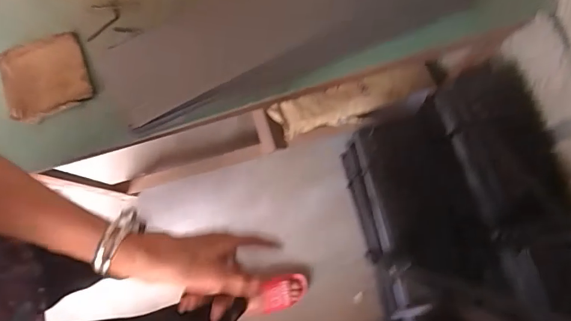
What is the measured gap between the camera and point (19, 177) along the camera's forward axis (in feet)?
1.072

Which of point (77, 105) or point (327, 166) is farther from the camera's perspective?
point (327, 166)

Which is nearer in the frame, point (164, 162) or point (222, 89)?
point (222, 89)

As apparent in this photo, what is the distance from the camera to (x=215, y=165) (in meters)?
1.176

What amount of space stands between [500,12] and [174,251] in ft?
2.202

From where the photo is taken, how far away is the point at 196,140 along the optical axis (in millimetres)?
1218

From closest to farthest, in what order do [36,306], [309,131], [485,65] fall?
[36,306], [485,65], [309,131]

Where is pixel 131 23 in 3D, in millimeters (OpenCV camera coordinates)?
(-266, -237, 688)

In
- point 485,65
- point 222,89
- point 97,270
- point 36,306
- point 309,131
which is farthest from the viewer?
point 309,131

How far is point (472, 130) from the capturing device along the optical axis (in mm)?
839

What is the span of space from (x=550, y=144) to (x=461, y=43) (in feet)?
0.900

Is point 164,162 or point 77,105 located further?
point 164,162

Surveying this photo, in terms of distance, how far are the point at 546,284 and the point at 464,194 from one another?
20.6 centimetres

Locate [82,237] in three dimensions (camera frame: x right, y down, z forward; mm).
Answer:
(-174, 66, 341)

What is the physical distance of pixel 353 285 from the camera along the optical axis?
1.155 meters

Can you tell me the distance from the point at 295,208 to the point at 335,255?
0.178m

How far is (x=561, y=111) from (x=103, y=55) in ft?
2.718

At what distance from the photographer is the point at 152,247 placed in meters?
0.360

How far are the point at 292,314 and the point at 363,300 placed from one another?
8.47 inches

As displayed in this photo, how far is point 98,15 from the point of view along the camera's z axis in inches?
27.21

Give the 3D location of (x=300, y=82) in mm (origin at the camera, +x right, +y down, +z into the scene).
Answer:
(25, -128, 654)

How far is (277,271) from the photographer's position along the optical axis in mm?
1192

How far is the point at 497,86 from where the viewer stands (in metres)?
0.803
